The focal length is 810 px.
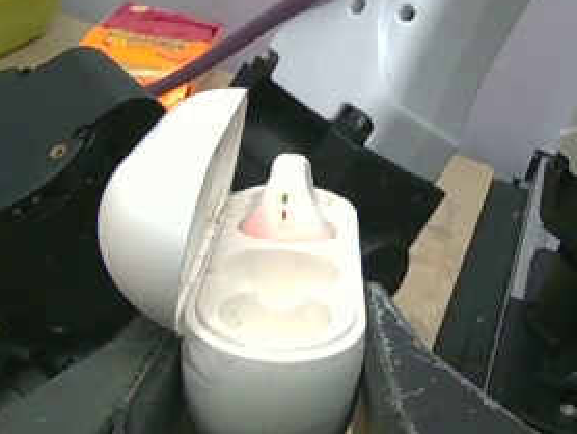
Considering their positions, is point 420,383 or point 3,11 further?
point 3,11

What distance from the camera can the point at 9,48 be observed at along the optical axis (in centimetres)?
73.5

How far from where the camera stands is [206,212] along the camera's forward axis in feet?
0.378

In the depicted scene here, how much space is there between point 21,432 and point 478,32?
218mm

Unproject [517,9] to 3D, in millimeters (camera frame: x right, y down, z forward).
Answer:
(78, -71, 268)

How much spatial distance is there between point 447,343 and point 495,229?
0.167 m

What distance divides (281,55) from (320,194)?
0.151 m

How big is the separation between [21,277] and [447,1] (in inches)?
5.87

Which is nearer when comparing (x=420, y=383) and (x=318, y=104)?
(x=420, y=383)

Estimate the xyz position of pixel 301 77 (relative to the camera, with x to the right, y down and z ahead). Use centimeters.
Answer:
(0.5, -4.7, 26.8)

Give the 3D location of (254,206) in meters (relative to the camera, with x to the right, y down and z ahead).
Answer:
(-0.005, -0.002, 0.126)

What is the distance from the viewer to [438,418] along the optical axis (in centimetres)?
8.4

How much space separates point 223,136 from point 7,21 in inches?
25.29

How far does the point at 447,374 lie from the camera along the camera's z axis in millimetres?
98

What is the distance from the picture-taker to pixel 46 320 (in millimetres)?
215

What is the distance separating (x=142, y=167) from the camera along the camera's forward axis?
11.3 cm

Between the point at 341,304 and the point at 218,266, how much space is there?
0.057 feet

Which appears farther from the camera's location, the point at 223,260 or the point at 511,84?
the point at 511,84

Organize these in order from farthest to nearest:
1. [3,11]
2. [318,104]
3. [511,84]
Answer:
1. [511,84]
2. [3,11]
3. [318,104]

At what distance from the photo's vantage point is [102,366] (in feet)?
0.329

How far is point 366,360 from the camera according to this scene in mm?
106

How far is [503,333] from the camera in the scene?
1.754 ft

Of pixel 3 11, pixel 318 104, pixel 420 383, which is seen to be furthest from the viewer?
pixel 3 11
